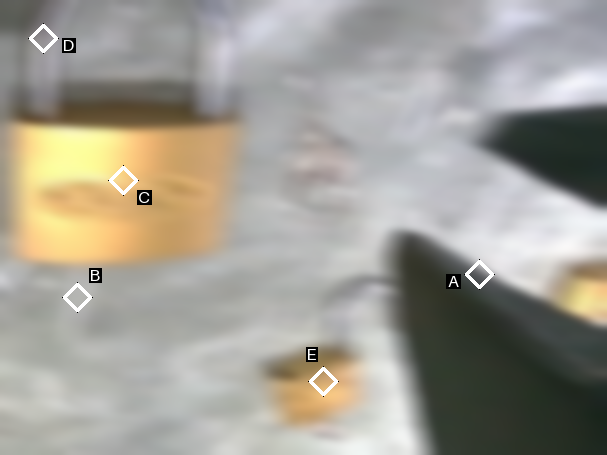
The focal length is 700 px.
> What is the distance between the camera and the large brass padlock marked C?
approx. 20.2 cm
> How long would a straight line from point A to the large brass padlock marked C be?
approx. 12.0 cm
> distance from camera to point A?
approx. 11.6 cm
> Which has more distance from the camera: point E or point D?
point E
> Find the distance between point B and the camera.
approx. 24.6 cm
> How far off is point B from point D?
approx. 10.1 cm
